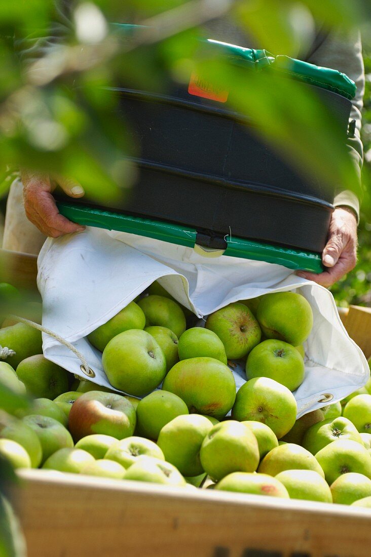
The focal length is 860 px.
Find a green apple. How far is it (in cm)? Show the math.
Position in the image: (253, 484)
Edges: (218, 482), (286, 489)
Size in the image = sqrt((286 - 218)^2 + (489 - 482)^2) = 68 px
Actual size ≈ 7.9 cm
Distance from the camera = focal length * actual size / size in the image = 860 * 7.9 / 68 = 99.9 cm
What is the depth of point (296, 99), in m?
0.586
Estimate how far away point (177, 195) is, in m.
1.323
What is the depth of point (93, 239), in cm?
140.7
